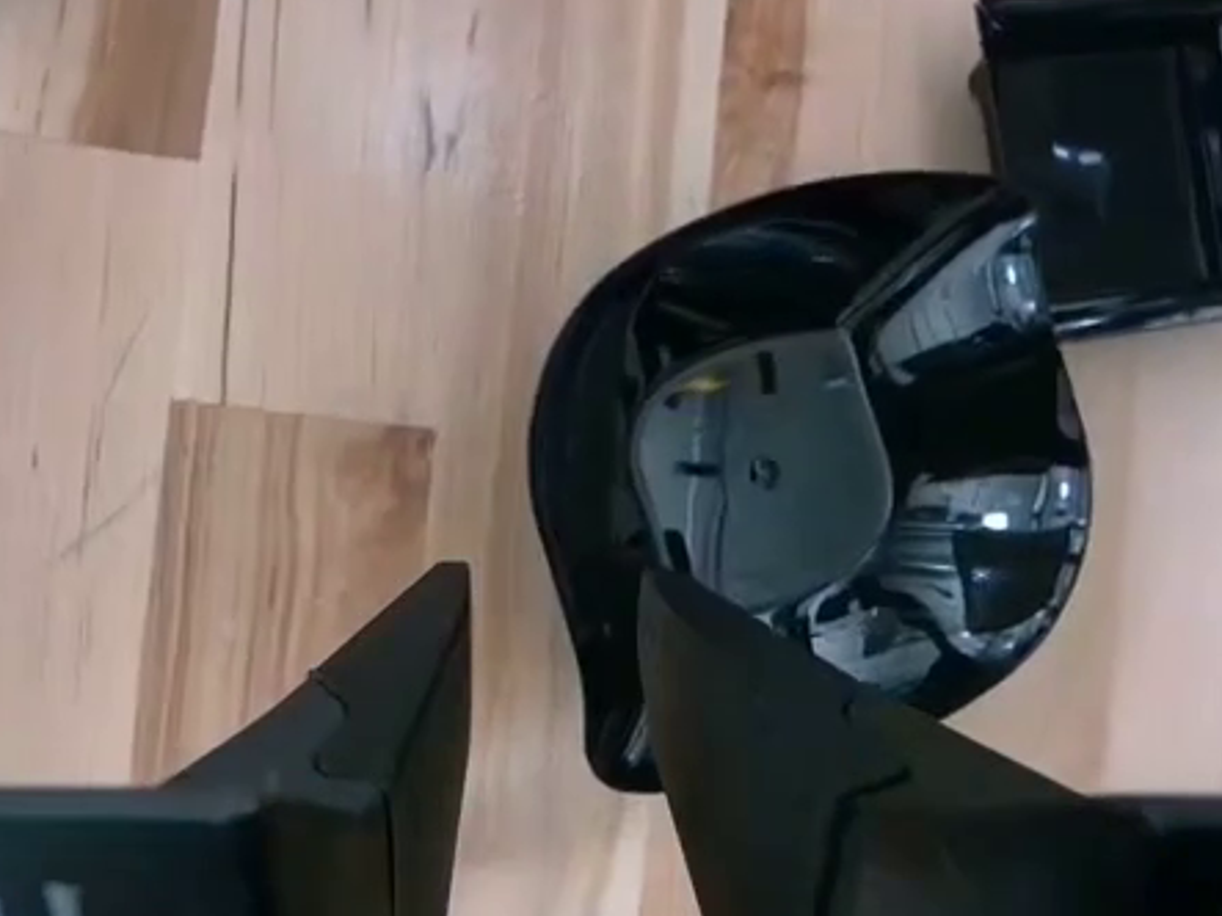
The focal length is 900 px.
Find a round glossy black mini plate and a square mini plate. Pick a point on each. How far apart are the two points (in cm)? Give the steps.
Round glossy black mini plate: pixel (812, 451), depth ≈ 13.7 cm
Square mini plate: pixel (1146, 144), depth ≈ 16.1 cm
Difference across the image ≈ 9.0 cm
Depth difference = 16.1 - 13.7 = 2.4 cm
Straight-line distance = √(difference across the image² + depth difference²) = √(9.0² + 2.4²) = 9.3 cm
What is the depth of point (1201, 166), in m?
0.16
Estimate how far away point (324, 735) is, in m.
0.06
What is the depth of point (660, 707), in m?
0.10
